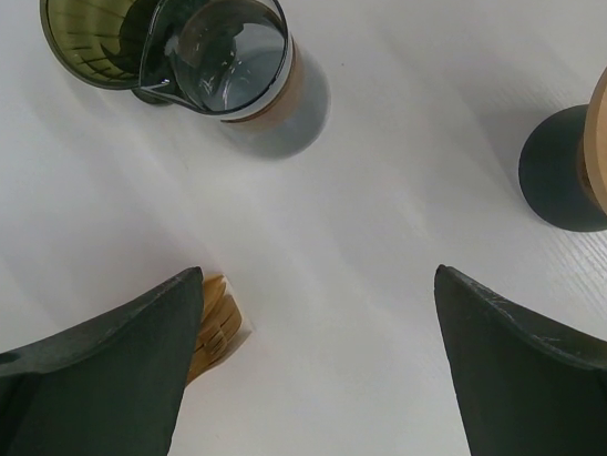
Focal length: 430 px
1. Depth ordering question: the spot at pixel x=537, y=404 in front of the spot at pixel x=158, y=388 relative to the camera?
Yep.
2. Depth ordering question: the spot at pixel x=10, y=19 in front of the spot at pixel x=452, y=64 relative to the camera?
Nope.
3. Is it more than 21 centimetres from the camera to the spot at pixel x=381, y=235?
Yep.
